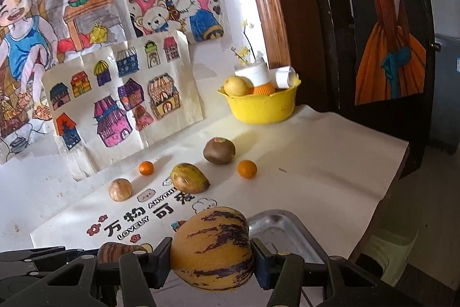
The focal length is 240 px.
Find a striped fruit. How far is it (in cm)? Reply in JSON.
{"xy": [211, 256], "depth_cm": 10.8}
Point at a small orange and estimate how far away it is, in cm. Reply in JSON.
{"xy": [247, 169], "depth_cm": 41.4}
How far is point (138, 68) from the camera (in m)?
0.472
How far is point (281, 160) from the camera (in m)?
0.448
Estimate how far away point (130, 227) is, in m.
0.395
